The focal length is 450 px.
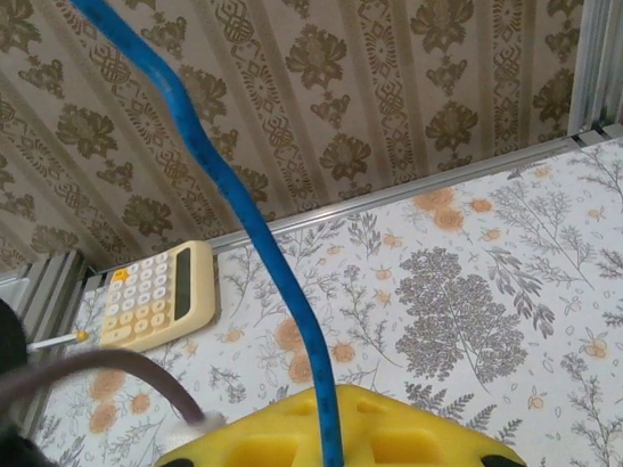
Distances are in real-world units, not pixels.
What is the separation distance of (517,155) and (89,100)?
1.654 feet

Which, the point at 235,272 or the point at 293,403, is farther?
the point at 235,272

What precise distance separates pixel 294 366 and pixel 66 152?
0.381 metres

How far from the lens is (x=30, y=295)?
0.605m

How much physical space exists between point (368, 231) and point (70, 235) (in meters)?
0.423

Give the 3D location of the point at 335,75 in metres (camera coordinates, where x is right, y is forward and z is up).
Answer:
(0.028, 0.509, 0.180)

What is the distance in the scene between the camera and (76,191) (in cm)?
58.6

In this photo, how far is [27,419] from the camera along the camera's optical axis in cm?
46.0

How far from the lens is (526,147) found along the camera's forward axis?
596mm

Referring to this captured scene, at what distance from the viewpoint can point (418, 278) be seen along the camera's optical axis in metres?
0.437

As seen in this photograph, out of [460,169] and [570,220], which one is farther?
[460,169]

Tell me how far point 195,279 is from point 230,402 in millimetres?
146

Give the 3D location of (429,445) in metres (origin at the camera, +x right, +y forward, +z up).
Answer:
(0.019, 0.068, -0.033)

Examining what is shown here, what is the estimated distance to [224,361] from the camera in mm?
436

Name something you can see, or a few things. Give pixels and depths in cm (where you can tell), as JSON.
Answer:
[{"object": "blue cable", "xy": [261, 232]}, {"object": "calculator", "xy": [156, 295], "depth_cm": 49.5}]

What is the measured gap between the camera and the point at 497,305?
39.0 centimetres

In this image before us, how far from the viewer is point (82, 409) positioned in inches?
17.62

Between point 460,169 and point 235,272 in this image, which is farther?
point 460,169
